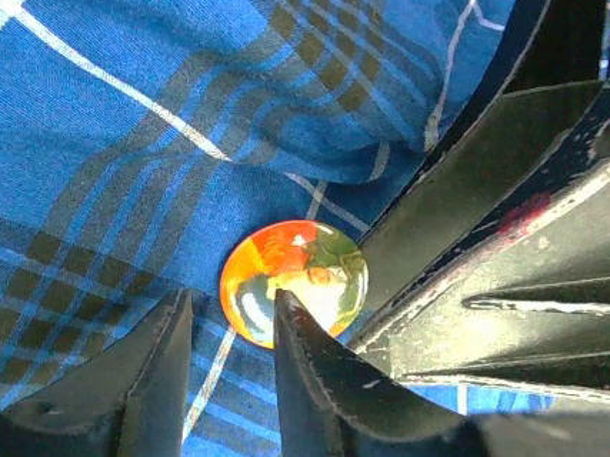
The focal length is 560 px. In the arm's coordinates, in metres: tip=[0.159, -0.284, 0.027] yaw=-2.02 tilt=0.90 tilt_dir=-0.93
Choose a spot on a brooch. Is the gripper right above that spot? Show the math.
Brooch: at (293, 284)
Going straight down, the gripper lands at: (216, 298)
Gap right in the picture ~ 0.015 m
Gap up in the picture ~ 0.005 m
Picture right, in the arm's axes = (cos(yaw), sin(yaw)) = (cos(-2.02), sin(-2.02)) = (-0.434, -0.901)
Picture up, in the arm's axes = (-sin(yaw), cos(yaw)) = (0.901, -0.434)
Move = gap right * picture right + gap up * picture up = 0.015 * (-0.434, -0.901) + 0.005 * (0.901, -0.434) = (-0.002, -0.016) m
New position = tip + move = (0.159, -0.284) + (-0.002, -0.016) = (0.157, -0.300) m
Length of the move = sqrt((-0.002)**2 + (-0.016)**2) = 0.016 m
Lined up (within 0.02 m)? 0.016 < 0.02, so yes
